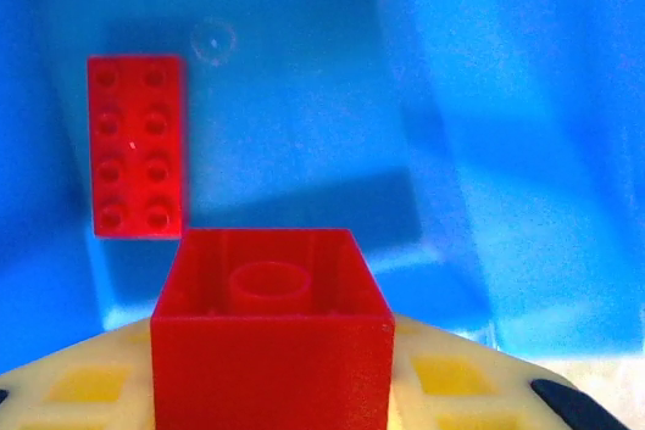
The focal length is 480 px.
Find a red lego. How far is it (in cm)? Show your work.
Position in the image: (272, 325)
Opposite edges: (151, 333), (393, 333)
Span in the image = 393 - 151 = 242 px
Physical span ≈ 3.0 cm
Depth = focal length * physical span / span in the image = 480 * 3.0 / 242 = 6.0 cm
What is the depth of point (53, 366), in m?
0.069
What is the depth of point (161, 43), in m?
0.179
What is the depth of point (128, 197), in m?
0.165
